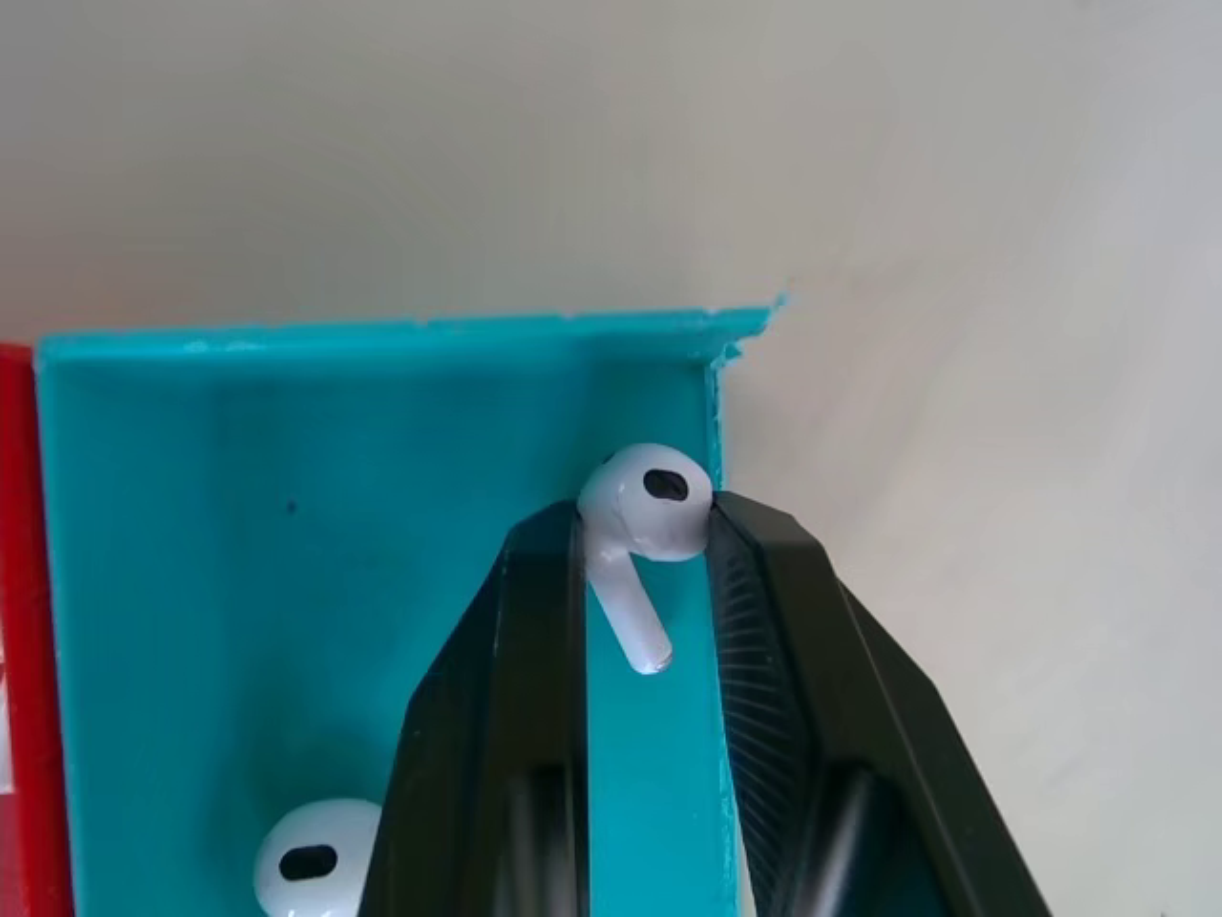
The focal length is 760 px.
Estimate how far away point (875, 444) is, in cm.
12.4
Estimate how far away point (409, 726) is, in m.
0.064
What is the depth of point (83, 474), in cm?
8.1
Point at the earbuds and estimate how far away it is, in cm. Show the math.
Location: (642, 514)
Edge pixels: (610, 623), (665, 445)
Size in pixels = √((665 − 610)² + (623 − 445)²) = 186 px
Actual size ≈ 2.5 cm
Distance = focal length × actual size / size in pixels = 760 × 2.5 / 186 = 10.2 cm
